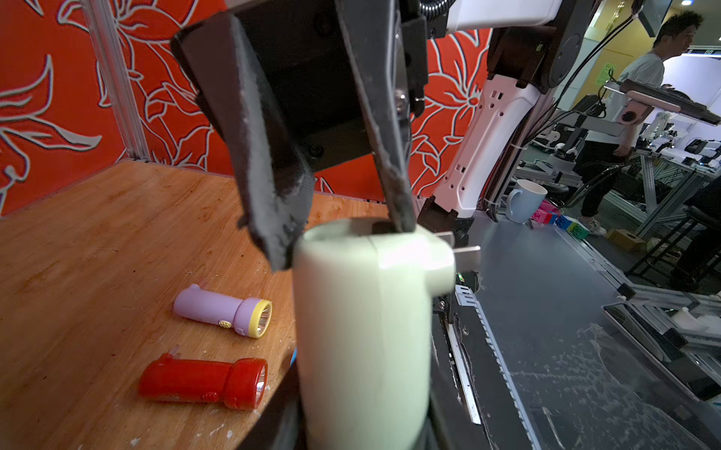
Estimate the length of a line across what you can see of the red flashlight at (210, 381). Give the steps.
True span: about 12.7 cm
Endpoints: (141, 377), (265, 385)
Apparent span = sqrt((265 - 141)^2 + (385 - 377)^2) = 124 px
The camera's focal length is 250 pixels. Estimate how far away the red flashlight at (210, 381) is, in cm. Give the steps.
Distance from the camera = focal length * true span / apparent span = 250 * 12.7 / 124 = 25.6 cm
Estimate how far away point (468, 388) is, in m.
0.344
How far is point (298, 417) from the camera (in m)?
0.071
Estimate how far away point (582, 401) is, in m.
0.356
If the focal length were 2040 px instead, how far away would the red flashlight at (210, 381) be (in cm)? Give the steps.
Distance from the camera = focal length * true span / apparent span = 2040 * 12.7 / 124 = 208.9 cm
